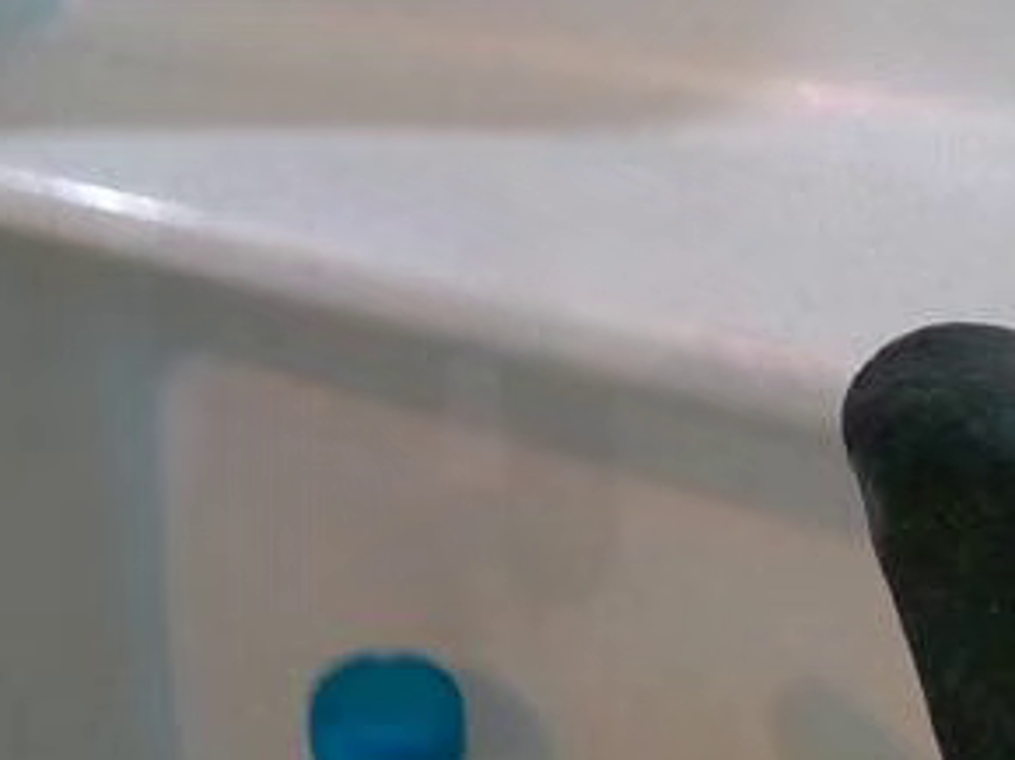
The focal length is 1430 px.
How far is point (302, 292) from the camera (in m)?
0.177
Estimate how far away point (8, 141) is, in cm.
20.5
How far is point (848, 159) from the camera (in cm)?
18.3
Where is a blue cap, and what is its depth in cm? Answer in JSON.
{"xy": [390, 709], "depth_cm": 26.2}
